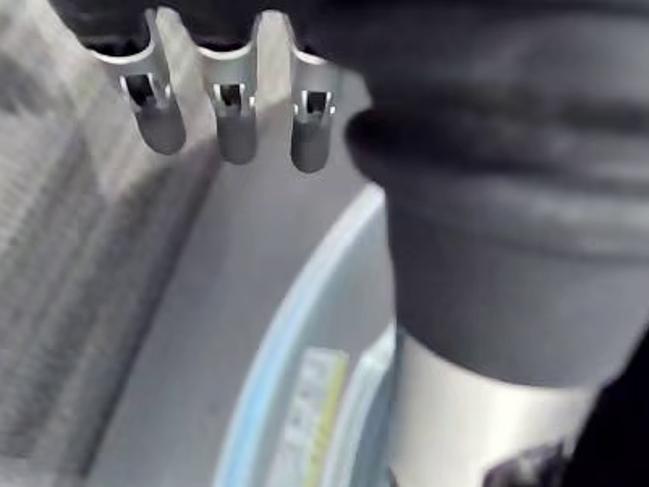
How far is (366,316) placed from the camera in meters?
0.219

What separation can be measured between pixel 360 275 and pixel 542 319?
157 millimetres

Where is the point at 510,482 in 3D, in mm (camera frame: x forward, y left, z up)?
(69, -25, -33)

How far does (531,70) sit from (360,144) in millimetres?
24

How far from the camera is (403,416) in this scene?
0.085 metres

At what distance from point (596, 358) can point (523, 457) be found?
0.021 meters

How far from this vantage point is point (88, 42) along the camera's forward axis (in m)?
0.120

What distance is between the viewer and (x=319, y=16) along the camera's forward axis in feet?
0.203

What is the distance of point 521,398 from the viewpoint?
83 millimetres

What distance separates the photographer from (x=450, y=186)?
5.7 centimetres

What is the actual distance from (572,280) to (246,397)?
195 millimetres

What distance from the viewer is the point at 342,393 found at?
0.210 metres

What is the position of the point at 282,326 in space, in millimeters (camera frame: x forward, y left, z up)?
(239, 21, -40)

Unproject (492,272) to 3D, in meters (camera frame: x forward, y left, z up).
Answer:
(0.064, -0.021, -0.004)

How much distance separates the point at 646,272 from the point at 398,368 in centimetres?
4.9

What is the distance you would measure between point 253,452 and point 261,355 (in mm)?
44

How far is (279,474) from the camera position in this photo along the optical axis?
0.210 meters

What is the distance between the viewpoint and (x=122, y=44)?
4.63 inches
